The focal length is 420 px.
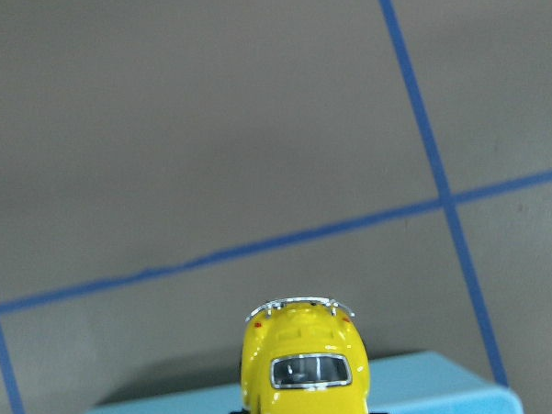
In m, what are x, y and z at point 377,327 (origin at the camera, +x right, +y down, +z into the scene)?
(0.078, 0.093, 0.331)

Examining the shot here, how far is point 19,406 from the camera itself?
362 mm

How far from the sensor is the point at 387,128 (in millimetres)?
326

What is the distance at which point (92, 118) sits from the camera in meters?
0.346

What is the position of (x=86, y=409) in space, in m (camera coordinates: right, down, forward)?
(-0.159, 0.171, 0.356)

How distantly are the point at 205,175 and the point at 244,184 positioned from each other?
0.108 ft

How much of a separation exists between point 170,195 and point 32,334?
17.0cm

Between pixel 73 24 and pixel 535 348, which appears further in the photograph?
pixel 73 24

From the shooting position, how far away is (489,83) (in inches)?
12.55

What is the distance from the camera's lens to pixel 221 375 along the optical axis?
0.343 m

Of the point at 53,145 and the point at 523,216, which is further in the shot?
the point at 53,145

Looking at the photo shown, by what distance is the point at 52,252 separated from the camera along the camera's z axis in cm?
35.3

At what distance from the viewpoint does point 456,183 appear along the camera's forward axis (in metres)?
0.323

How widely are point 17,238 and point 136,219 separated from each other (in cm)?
10.5

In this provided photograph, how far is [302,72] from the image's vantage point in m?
0.331

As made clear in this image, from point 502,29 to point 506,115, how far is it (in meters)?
0.064

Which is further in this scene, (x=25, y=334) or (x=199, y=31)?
(x=25, y=334)

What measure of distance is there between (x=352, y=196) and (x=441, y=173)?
69mm

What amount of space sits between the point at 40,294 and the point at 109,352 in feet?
0.251

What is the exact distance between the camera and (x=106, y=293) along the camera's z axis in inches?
13.78

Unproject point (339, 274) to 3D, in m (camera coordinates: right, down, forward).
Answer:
(0.050, 0.052, 0.333)
